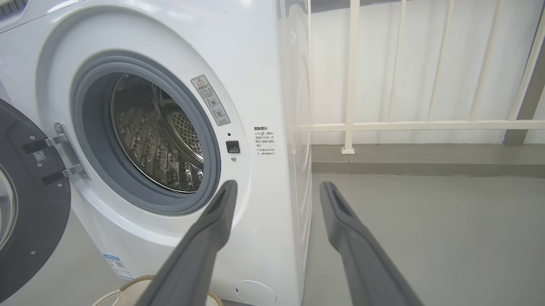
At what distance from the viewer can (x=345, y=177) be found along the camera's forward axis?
115.7 cm

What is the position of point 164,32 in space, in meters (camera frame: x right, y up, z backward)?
(-0.155, 0.201, -0.300)

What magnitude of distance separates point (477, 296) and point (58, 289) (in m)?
1.302

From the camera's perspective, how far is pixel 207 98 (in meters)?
0.336

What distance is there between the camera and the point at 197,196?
1.414 feet

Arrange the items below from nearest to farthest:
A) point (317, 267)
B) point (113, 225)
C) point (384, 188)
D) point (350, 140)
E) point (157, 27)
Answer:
point (157, 27)
point (113, 225)
point (317, 267)
point (384, 188)
point (350, 140)

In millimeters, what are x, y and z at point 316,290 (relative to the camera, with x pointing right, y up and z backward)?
(131, -348, -597)

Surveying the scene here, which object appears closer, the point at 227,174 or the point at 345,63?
the point at 227,174

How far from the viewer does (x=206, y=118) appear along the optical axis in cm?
35.6

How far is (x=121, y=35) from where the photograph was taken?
1.055 ft

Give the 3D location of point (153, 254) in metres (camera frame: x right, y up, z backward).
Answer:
(-0.309, -0.224, -0.547)

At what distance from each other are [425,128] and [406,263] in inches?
31.68

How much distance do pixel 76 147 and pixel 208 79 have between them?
0.383 m

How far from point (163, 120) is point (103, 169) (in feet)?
1.212

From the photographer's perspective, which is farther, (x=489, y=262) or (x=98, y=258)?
(x=98, y=258)

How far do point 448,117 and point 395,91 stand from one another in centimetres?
31.5

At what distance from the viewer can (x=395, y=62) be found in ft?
3.313

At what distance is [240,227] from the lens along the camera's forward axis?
1.382 feet

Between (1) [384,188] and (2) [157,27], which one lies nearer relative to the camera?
(2) [157,27]

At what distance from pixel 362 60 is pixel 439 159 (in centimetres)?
65.2

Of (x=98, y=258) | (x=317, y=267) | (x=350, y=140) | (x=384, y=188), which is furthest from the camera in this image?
(x=350, y=140)

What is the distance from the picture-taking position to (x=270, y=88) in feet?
0.940

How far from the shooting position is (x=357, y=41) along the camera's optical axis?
38.79 inches
